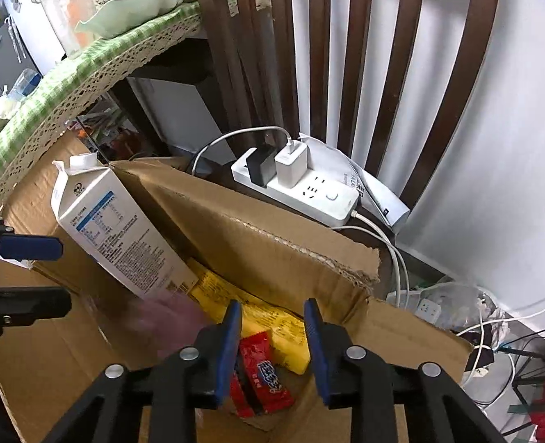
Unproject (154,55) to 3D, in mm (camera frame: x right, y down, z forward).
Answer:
(-162, -234, 266)

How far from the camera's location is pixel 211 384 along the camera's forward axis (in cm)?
6.3

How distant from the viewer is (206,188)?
0.745ft

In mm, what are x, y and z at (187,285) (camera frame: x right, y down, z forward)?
(-112, 82, 311)

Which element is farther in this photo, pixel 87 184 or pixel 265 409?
pixel 265 409

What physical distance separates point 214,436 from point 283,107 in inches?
16.57

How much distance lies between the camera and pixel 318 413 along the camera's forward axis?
10.2cm

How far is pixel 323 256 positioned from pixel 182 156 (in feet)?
3.346

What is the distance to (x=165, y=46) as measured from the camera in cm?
27.0

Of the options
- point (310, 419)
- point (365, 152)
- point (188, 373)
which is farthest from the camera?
point (365, 152)

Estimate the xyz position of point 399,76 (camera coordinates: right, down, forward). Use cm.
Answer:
(13.7, -16.2, 21.8)

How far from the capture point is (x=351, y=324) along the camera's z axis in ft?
0.495

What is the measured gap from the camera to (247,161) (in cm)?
37.4

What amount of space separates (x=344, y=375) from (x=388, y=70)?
0.940 feet

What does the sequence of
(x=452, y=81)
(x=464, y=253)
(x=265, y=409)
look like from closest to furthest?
(x=452, y=81) < (x=265, y=409) < (x=464, y=253)

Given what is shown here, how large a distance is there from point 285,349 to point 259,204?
0.535 feet

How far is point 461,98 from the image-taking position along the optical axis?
17.9cm

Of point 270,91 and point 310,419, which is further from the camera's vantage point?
point 270,91

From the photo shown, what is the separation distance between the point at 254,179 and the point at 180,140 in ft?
2.595

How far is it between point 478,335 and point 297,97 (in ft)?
2.411

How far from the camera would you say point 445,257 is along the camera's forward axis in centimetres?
57.8

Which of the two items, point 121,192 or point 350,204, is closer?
point 121,192

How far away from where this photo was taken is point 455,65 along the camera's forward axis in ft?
0.523
